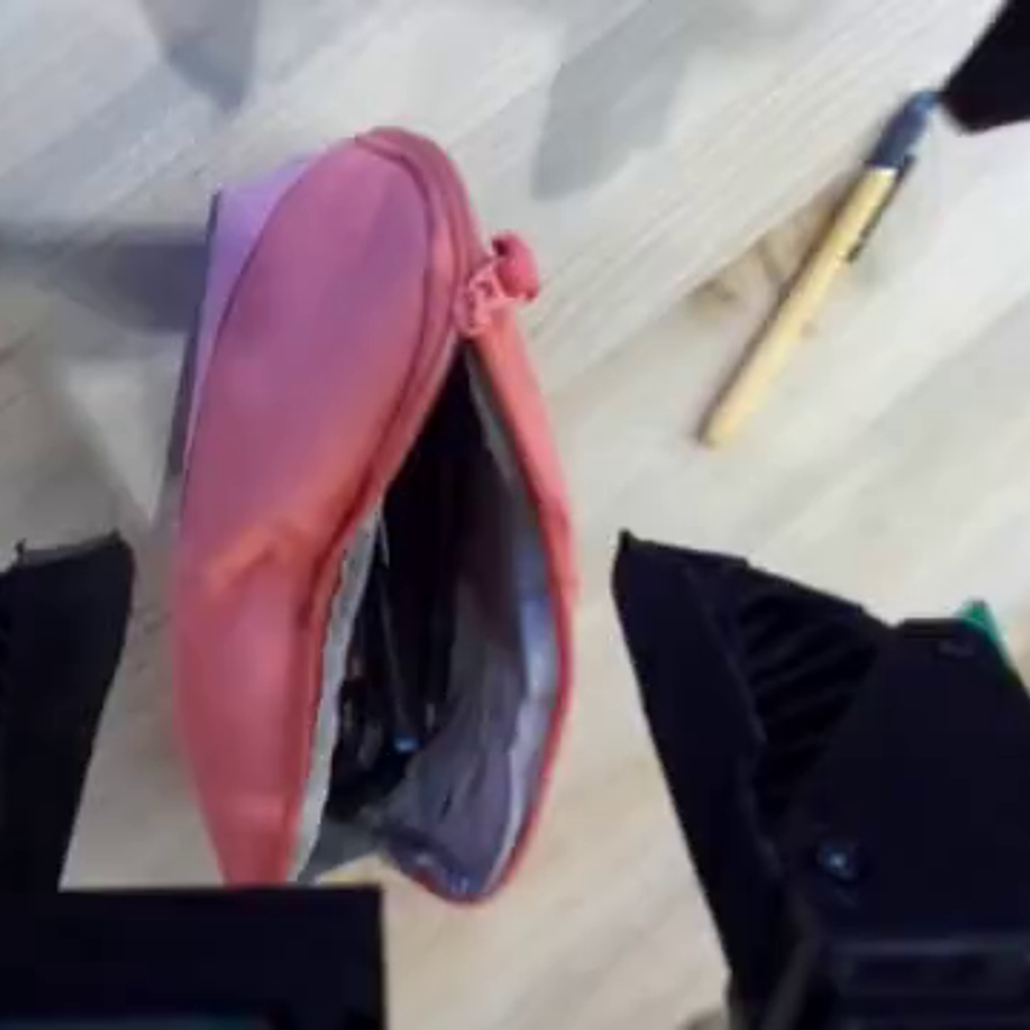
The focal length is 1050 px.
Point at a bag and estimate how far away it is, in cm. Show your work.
Location: (422, 759)
Opposite edges: (360, 854), (398, 131)
Apparent size = √((398 - 360)² + (854 - 131)²) = 724 px
True size ≈ 22.2 cm
Depth = focal length · true size / apparent size = 1050 · 22.2 / 724 = 32.2 cm
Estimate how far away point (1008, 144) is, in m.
0.395
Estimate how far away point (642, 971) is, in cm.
45.3
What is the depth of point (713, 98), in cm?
35.5
